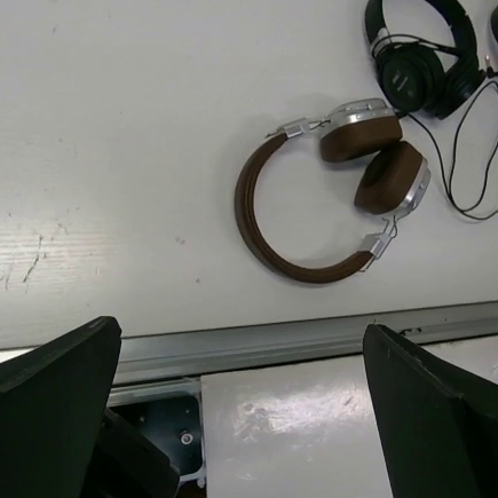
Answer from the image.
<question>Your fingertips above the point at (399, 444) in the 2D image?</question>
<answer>Yes.</answer>
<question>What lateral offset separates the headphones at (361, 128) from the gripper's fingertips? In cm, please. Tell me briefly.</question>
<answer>10.0 cm right, approximately.</answer>
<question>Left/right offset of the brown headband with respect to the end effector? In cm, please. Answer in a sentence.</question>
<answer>I'd say 8.6 cm right.</answer>
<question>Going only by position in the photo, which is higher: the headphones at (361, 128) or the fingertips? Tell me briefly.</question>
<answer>In the photo, the headphones at (361, 128) appears higher than the fingertips.</answer>
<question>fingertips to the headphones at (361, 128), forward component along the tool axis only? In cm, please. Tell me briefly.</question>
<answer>About 29.3 cm.</answer>
